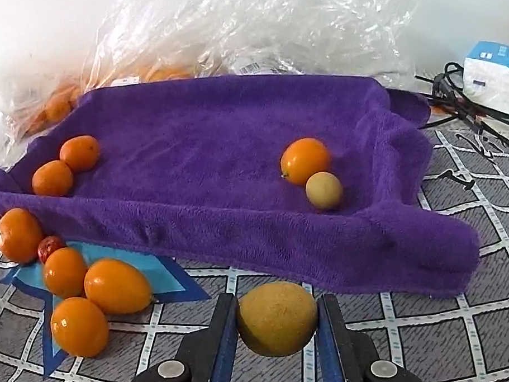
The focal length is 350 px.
<question>To keep a tool well away from the small red fruit seen at 48,248, on which side of the small yellow fruit seen at 324,189 should it wait, left or right in the image?</question>
<answer>right</answer>
<question>With zero at the image's left edge, would a horizontal ruler reading at the small yellow fruit seen at 324,189 exceed one at the small red fruit seen at 48,248?</question>
<answer>yes</answer>
<question>Which would a lidar pulse from the camera bounce back from sooner: the small yellow fruit seen at 324,189 or the yellow-green round fruit seen at 277,325?</question>
<answer>the yellow-green round fruit</answer>
